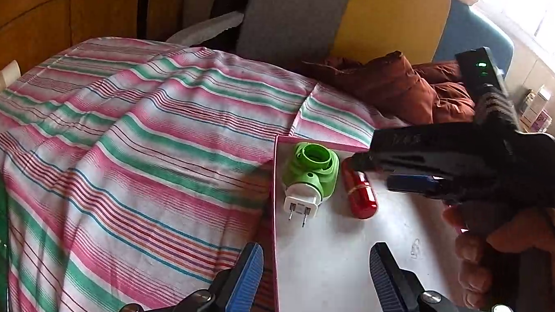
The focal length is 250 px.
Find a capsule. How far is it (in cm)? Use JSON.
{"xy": [359, 195], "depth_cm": 23.2}
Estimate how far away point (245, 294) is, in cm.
8.9
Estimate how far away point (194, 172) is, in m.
0.233
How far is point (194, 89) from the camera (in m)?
0.330
